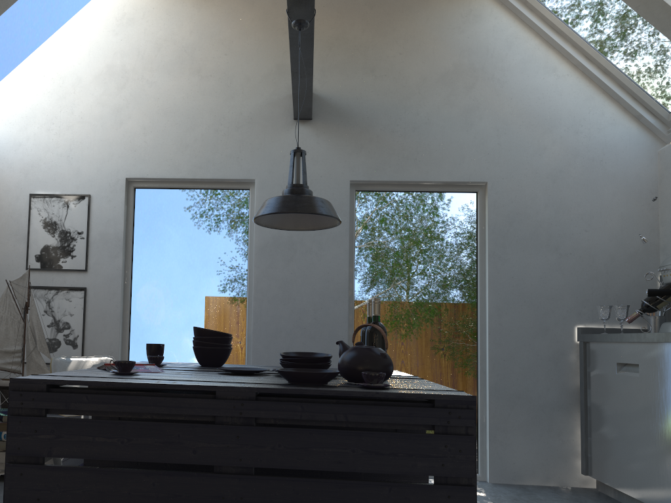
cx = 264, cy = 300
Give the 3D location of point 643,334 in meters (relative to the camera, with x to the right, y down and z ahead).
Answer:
(2.12, 0.19, 3.21)

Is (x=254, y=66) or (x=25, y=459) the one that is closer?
(x=25, y=459)

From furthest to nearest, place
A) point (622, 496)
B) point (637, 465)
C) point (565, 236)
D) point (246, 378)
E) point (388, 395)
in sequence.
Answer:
point (565, 236), point (622, 496), point (637, 465), point (246, 378), point (388, 395)

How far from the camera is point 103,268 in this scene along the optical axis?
4282 mm

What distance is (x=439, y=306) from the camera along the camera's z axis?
4.16 metres

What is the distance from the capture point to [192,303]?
4.31 metres

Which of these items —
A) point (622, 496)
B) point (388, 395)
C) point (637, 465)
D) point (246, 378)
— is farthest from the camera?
point (622, 496)

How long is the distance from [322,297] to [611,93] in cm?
252

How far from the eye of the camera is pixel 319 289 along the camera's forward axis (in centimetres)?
415

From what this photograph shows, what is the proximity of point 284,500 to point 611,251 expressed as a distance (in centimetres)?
341

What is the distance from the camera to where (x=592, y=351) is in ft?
12.5

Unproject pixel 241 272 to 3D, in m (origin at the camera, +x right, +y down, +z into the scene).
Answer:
(-0.17, -0.21, 4.30)

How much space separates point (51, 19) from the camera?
37.6 ft

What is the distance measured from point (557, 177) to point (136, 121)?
10.2ft

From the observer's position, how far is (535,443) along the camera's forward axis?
3.97 m

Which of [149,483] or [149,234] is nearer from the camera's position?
[149,483]

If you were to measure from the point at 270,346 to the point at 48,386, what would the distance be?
93.6 inches

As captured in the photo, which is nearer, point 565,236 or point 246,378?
point 246,378

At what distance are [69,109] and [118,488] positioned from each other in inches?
135

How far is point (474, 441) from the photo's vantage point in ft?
5.77

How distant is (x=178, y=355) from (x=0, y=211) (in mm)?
1742

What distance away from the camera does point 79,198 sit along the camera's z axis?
432 cm

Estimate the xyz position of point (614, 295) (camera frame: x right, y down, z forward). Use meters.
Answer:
(2.45, -0.04, 4.00)
